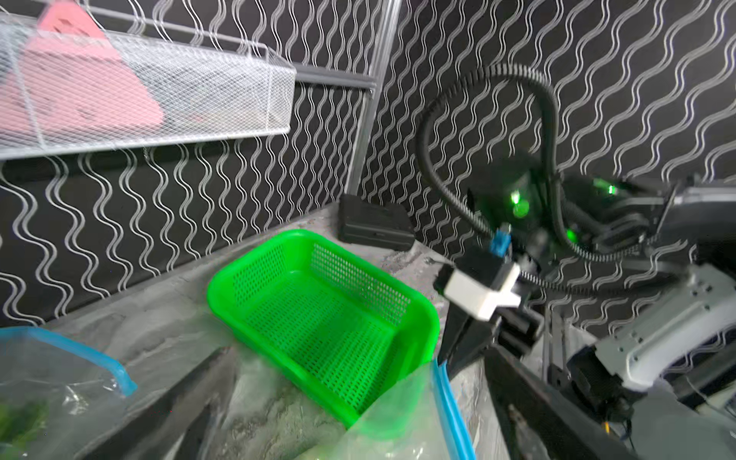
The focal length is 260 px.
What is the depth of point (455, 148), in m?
0.768
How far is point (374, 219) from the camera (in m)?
0.790
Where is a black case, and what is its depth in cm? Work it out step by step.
Pixel: (372, 224)
Edge pixels: (338, 217), (412, 228)
Size in pixels = sqrt((412 - 338)**2 + (228 - 217)**2) = 75 px
True size ~ 23.1 cm
Distance from the camera = focal length * true size / size in pixels = 260 * 23.1 / 75 = 80.1 cm
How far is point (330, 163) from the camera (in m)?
0.878
